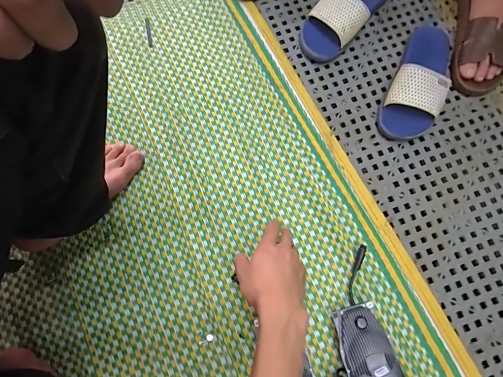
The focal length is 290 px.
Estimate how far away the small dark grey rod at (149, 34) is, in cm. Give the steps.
Opposite edges: (146, 18), (150, 47)
Real span: about 6.5 cm
Span in pixels = sqrt((150 - 146)^2 + (47 - 18)^2) = 29 px
Distance from the camera = focal length * real span / span in pixels = 290 * 6.5 / 29 = 65.0 cm
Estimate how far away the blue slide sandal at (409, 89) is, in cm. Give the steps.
Opposite edges: (443, 29), (396, 140)
Real span: about 23.8 cm
Span in pixels = sqrt((443 - 396)^2 + (140 - 29)^2) = 121 px
Distance from the camera = focal length * real span / span in pixels = 290 * 23.8 / 121 = 57.0 cm
